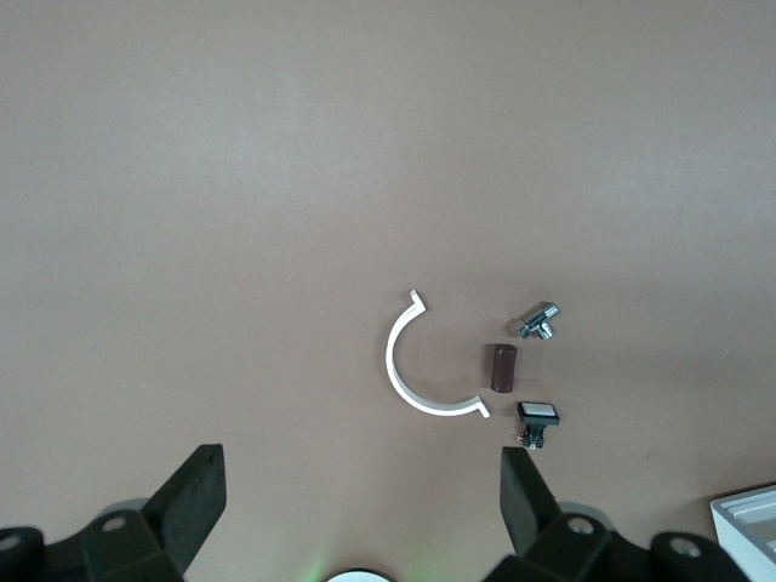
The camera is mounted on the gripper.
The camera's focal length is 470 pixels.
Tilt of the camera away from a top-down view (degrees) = 11 degrees
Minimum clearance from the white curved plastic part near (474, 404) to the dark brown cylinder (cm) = 2.1 cm
